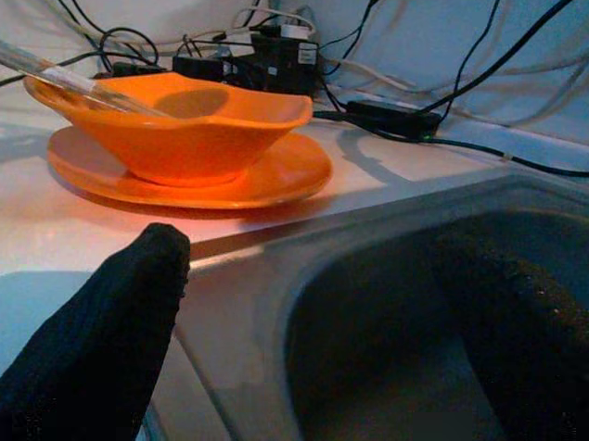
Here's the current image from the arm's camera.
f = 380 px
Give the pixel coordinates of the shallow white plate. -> I can't see the shallow white plate here.
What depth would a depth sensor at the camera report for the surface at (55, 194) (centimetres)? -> Roughly 25.1 cm from the viewpoint.
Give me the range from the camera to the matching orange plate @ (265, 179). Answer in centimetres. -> Somewhere near 29.7 cm.
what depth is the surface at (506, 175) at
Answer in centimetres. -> 39.8 cm, roughly.
